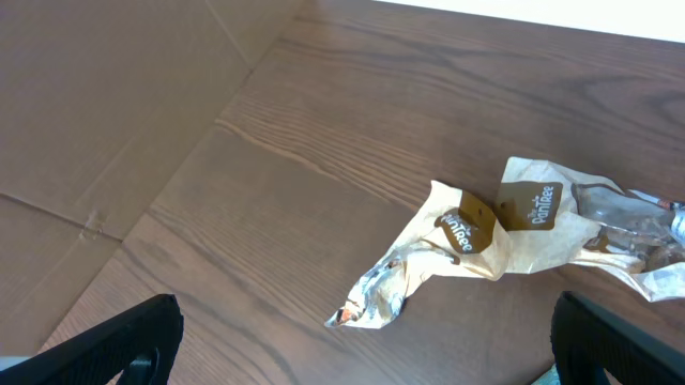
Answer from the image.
Q1. How far from the camera would you say the spot at pixel (x=416, y=195) is in inches? Answer in JSON.
A1. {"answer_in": 17.9}

Q2. Distance of the spot at pixel (x=544, y=243) relative to the spot at pixel (x=592, y=186) in inches? Answer in JSON.
A2. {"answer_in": 4.2}

Q3. Please compute the straight-line distance between the spot at pixel (x=56, y=196) and the spot at pixel (x=264, y=149). [inches] Answer in JSON.
A3. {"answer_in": 11.4}

Q4. Depth reading at the spot at pixel (x=264, y=149) in inches? Answer in JSON.
A4. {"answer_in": 22.2}

Q5. What's the range from the camera to the spot at pixel (x=544, y=243) in inches? Answer in JSON.
A5. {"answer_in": 13.5}

Q6. distance from camera to the spot at pixel (x=56, y=196) in inches? Answer in JSON.
A6. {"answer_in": 18.5}

